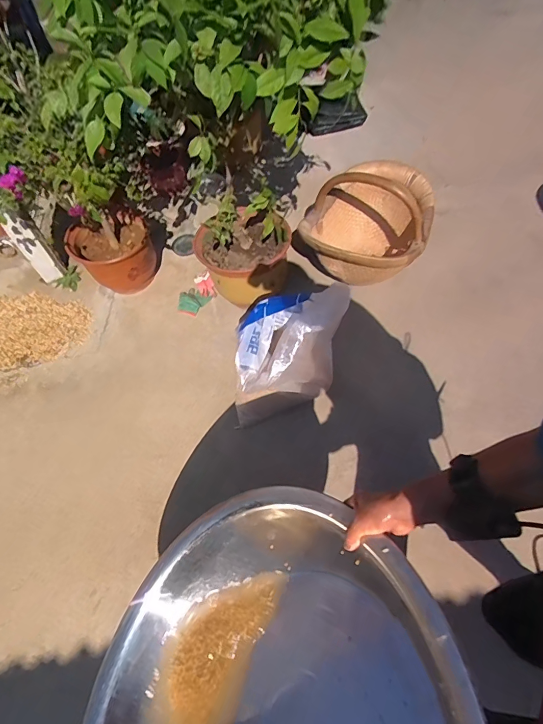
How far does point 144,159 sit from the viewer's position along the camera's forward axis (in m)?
2.11

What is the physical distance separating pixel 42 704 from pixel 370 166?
2052 millimetres

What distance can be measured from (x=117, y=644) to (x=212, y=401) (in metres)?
0.80

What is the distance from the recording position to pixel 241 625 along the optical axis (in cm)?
73.9

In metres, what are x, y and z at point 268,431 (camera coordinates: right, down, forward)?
(-0.010, 0.238, 1.328)

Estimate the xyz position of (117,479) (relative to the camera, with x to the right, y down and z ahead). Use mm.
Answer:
(-520, 398, 1318)

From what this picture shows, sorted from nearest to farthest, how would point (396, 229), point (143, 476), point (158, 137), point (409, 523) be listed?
point (409, 523) < point (143, 476) < point (396, 229) < point (158, 137)

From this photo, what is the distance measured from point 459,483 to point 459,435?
918 mm

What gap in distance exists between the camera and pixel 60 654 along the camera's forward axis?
1.06 meters

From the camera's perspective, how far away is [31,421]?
58.00 inches

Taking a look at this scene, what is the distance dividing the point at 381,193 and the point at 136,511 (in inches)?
60.62

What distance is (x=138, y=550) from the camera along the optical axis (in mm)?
1185

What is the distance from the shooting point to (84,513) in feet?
4.16

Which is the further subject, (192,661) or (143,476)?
(143,476)

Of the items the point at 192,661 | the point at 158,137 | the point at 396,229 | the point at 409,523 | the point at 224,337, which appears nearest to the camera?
the point at 409,523

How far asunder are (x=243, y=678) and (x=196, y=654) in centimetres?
10.1

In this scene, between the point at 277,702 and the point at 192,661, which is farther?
the point at 192,661

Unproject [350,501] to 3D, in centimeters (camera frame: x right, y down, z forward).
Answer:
(11.6, 20.6, 56.5)

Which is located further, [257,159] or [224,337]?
[257,159]

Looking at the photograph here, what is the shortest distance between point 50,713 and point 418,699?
103.5 centimetres

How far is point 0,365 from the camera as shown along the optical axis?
5.391 ft

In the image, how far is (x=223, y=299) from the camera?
5.610 ft

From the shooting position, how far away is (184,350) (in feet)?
5.20
